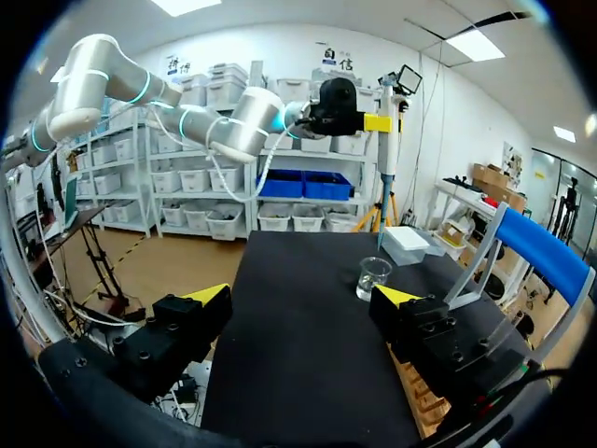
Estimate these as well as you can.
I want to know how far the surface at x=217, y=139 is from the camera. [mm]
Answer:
Maybe 374 millimetres.
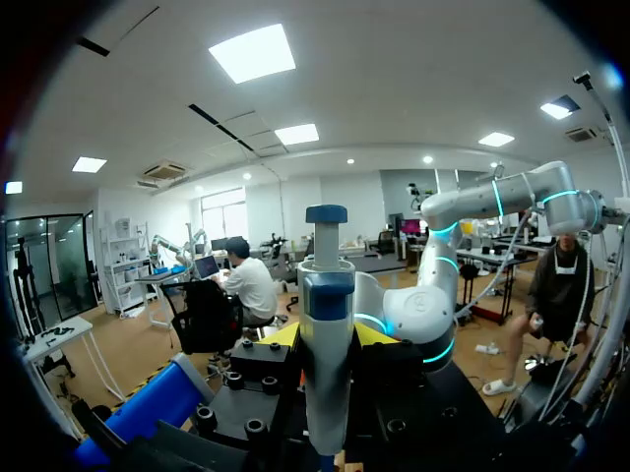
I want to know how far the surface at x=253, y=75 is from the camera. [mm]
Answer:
Maybe 1297 millimetres.
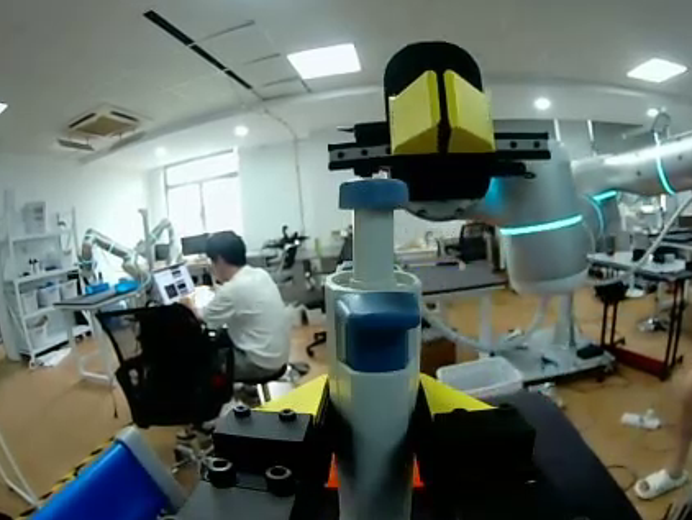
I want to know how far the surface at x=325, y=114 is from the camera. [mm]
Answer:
Maybe 4209 millimetres.
